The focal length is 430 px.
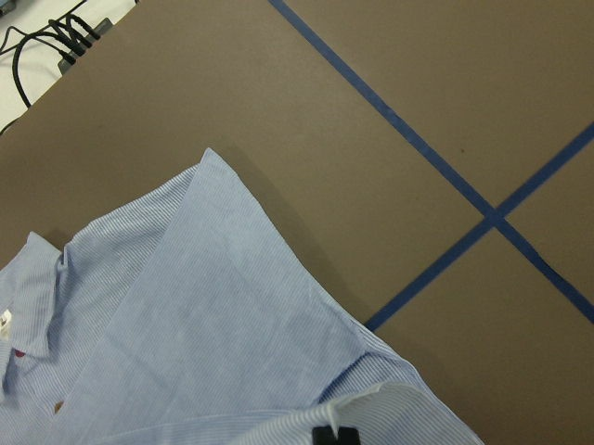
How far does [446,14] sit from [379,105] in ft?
0.335

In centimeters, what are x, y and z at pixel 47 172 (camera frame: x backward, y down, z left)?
(-44.1, -5.0, 25.8)

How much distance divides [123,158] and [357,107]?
234mm

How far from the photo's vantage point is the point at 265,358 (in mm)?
360

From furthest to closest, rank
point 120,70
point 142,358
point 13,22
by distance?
point 13,22
point 120,70
point 142,358

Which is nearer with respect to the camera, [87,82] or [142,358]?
[142,358]

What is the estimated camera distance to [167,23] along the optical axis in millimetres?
443

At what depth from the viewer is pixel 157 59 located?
1.438ft

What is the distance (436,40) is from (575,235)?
201mm

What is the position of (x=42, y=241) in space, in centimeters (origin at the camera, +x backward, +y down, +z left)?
(-41.7, 2.0, 24.9)

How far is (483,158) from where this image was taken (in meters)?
0.356

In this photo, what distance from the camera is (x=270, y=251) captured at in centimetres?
37.3

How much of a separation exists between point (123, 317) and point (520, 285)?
341 millimetres

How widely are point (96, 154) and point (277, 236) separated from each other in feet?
0.694

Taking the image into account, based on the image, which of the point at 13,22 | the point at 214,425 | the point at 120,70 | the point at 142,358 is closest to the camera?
the point at 214,425

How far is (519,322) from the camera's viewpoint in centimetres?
33.1

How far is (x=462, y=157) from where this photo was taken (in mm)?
360

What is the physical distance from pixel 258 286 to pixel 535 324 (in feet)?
0.728

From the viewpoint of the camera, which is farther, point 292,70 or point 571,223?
point 292,70

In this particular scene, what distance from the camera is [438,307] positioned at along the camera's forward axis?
34.4 centimetres

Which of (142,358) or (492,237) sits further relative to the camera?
(142,358)

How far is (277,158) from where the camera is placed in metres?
0.393

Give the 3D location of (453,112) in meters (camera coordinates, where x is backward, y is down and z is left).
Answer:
(-0.368, -0.093, -0.133)
